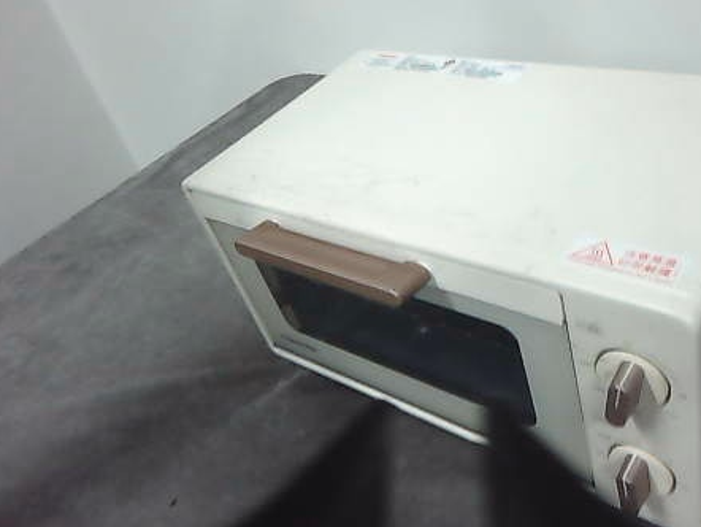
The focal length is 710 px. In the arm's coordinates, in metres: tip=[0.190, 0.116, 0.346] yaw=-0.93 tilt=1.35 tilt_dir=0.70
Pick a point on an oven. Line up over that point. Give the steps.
Oven: pixel (547, 186)
Spot straight below the gripper: below the image
Gap right in the image: about 0.035 m
Gap up in the image: about 0.259 m
Image right, in the arm's axes = (cos(yaw), sin(yaw)) = (cos(-0.93), sin(-0.93)) = (0.598, -0.802)
Image up, in the arm's axes = (-sin(yaw), cos(yaw)) = (0.802, 0.598)
Move = gap right * image right + gap up * image up = 0.035 * (0.598, -0.802) + 0.259 * (0.802, 0.598) = (0.229, 0.127) m
New position = tip + move = (0.190, 0.116) + (0.229, 0.127) = (0.419, 0.243) m
Length of the move = sqrt(0.229^2 + 0.127^2) = 0.262 m
Lined up already (within 0.02 m)? 0.262 >= 0.02, so no
